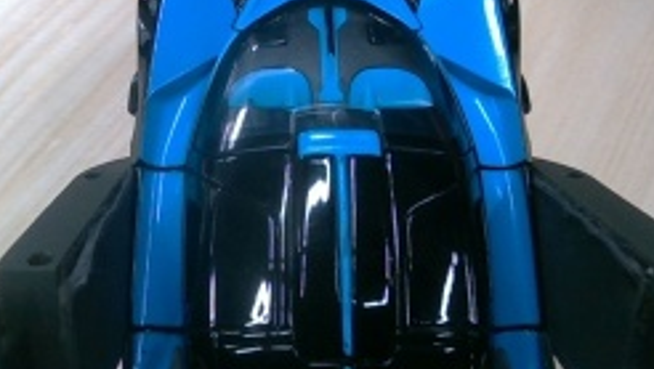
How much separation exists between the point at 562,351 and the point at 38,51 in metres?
0.151

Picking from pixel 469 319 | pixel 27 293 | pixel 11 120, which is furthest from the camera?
pixel 11 120

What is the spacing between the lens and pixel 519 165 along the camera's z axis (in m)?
0.086

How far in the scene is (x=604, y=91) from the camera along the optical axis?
0.175 metres

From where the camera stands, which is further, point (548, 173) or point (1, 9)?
point (1, 9)

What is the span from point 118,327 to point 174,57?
0.040 metres

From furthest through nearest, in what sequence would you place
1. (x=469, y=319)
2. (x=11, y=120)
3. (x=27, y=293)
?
(x=11, y=120), (x=469, y=319), (x=27, y=293)

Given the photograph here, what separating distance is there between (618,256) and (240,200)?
0.047 m

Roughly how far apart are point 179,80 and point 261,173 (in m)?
0.019

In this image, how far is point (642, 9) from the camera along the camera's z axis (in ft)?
0.617

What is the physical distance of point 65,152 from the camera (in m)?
0.149

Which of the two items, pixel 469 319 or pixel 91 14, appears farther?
pixel 91 14

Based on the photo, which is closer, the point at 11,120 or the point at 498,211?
the point at 498,211

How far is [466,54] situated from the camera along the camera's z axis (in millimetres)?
89

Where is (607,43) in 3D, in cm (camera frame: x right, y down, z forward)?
(8.4, -4.3, 18.2)

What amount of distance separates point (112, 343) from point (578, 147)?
13.9 centimetres

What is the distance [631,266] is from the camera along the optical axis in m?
0.067

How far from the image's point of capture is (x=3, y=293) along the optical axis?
60 millimetres

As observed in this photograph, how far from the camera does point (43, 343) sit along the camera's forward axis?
6.1 cm

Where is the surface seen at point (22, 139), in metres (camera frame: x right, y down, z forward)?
(-0.083, -0.012, 0.149)

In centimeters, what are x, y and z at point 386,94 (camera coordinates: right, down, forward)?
(0.9, -1.3, 8.5)

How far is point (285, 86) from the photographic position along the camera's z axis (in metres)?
0.084
